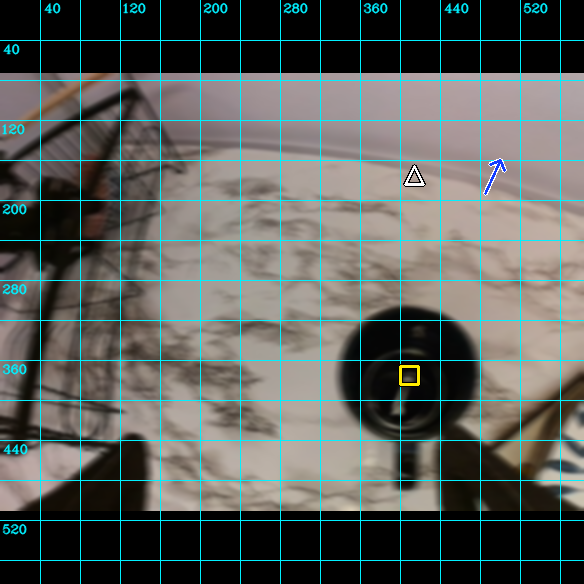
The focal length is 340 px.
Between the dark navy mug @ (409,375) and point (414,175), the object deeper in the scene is point (414,175).
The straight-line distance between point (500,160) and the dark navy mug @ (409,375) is 259 mm.
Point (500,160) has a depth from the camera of 317 mm.
